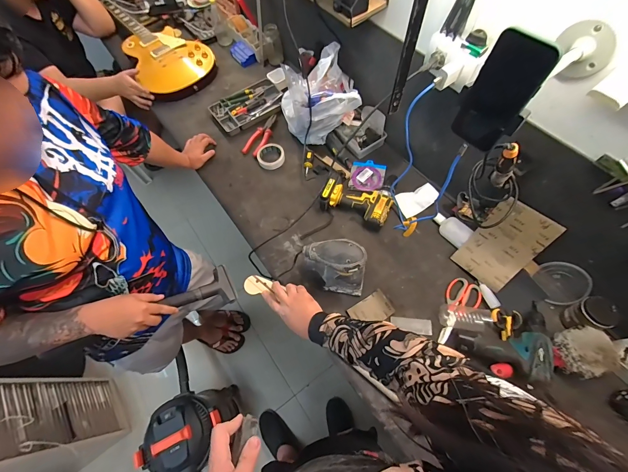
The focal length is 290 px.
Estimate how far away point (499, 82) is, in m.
0.39
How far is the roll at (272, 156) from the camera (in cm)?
100.5
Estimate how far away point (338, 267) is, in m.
0.70
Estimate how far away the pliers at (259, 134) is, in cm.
106.1
